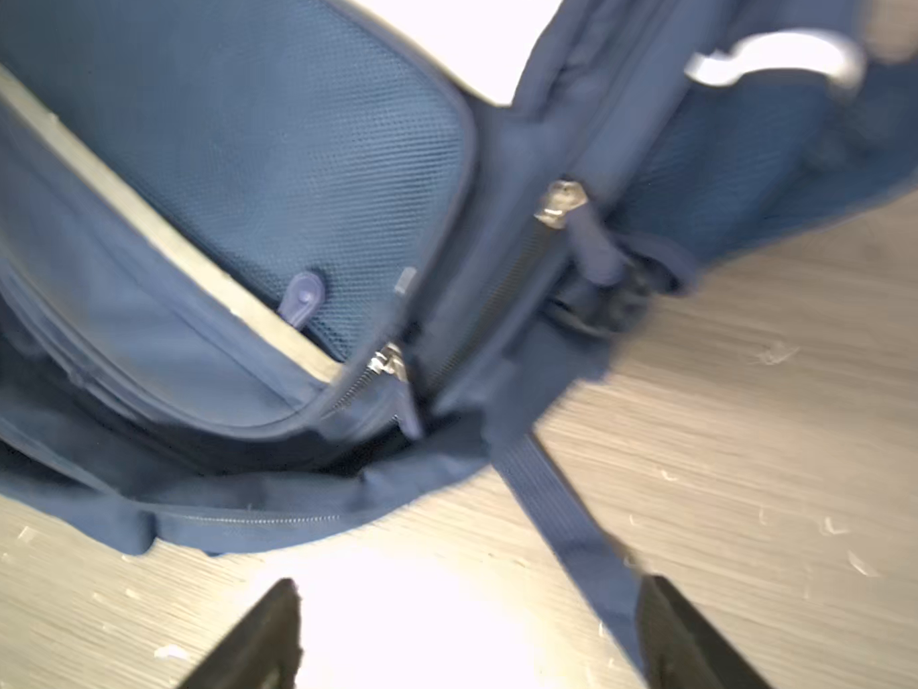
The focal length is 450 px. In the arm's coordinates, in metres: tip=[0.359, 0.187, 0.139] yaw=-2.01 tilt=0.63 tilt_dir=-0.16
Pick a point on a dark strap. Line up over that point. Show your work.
Dark strap: at (562, 529)
Going straight down, the gripper lands at: (538, 493)
Error right in the image ≈ 0.011 m
Error up in the image ≈ -0.015 m
Image right, in the arm's axes = (cos(yaw), sin(yaw)) = (cos(-2.01), sin(-2.01)) = (-0.425, -0.905)
Image up, in the arm's axes = (-sin(yaw), cos(yaw)) = (0.905, -0.425)
Move = error right × image right + error up × image up = 0.011 × (-0.425, -0.905) + (-0.015) × (0.905, -0.425) = (-0.018, -0.004) m
Goal = tip + move = (0.359, 0.187) + (-0.018, -0.004) = (0.341, 0.183) m
Length of the move = √((-0.018)² + (-0.004)²) = 0.018 m
Lined up before moving (within 0.02 m)? 0.018 < 0.02, so yes
